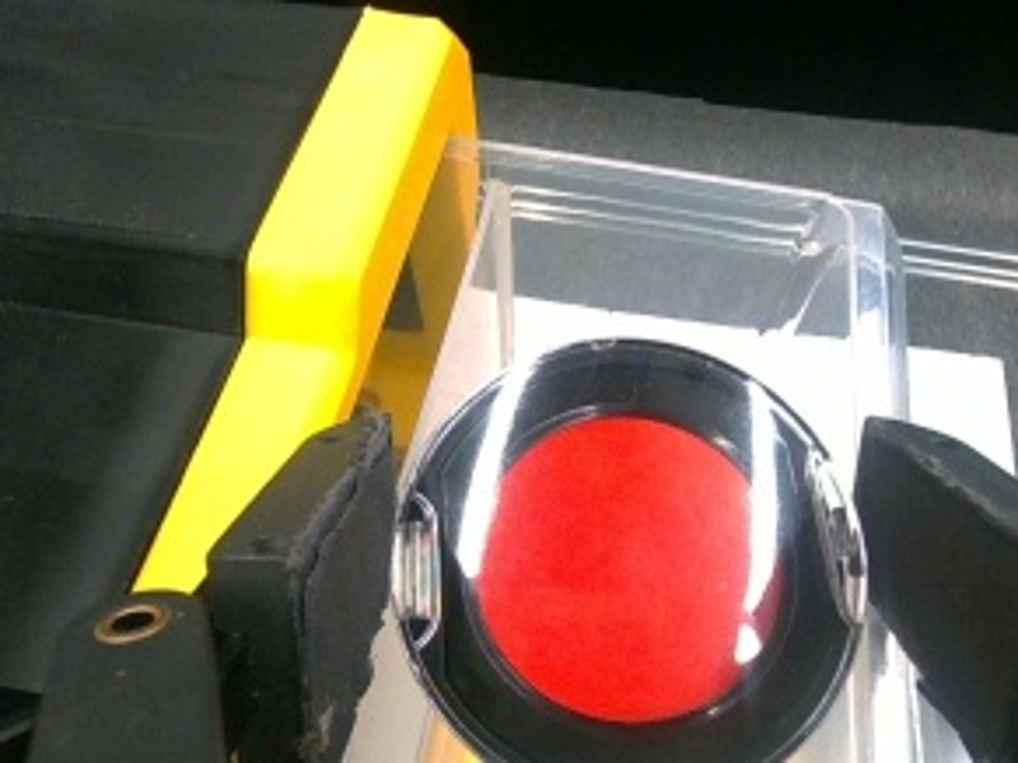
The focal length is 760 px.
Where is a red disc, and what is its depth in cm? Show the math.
Position in the image: (624, 568)
Edges: (615, 418), (615, 722)
Span in the image = 722 − 418 = 304 px
Actual span ≈ 3.4 cm
Distance = focal length × actual span / span in the image = 760 × 3.4 / 304 = 8.5 cm
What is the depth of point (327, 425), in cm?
10.2
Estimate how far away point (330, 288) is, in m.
0.11
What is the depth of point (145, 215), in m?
0.11
